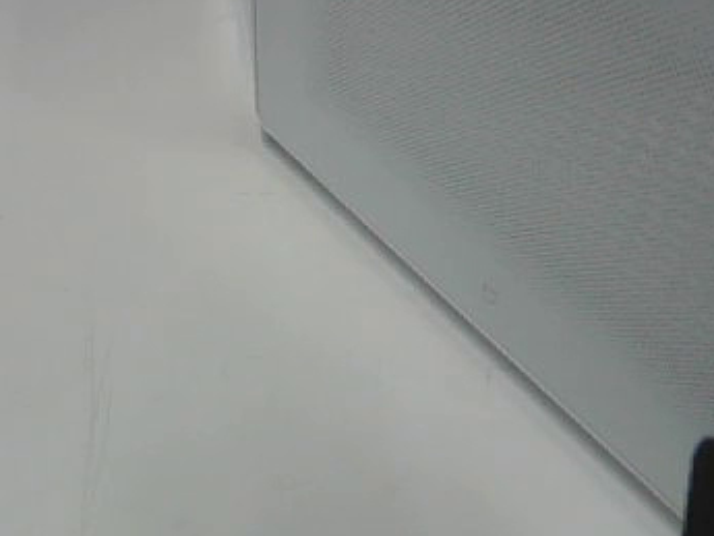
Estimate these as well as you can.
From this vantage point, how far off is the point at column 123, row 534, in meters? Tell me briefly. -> 0.39 metres, roughly.
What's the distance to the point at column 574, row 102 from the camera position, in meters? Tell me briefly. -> Around 0.34 metres.
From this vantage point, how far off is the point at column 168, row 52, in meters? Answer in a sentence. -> The point at column 168, row 52 sits about 0.59 metres away.
